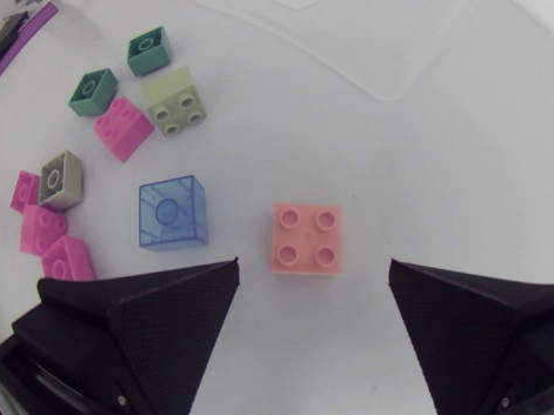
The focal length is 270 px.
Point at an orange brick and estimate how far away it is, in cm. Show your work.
Position in the image: (306, 239)
Edges: (272, 237), (340, 241)
Size in pixels = √((340 - 272)² + (241 - 237)²) = 68 px
Actual size ≈ 3.0 cm
Depth = focal length · actual size / size in pixels = 270 · 3.0 / 68 = 11.9 cm
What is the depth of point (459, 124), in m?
0.169
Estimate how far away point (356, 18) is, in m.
0.198
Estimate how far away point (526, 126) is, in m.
0.180
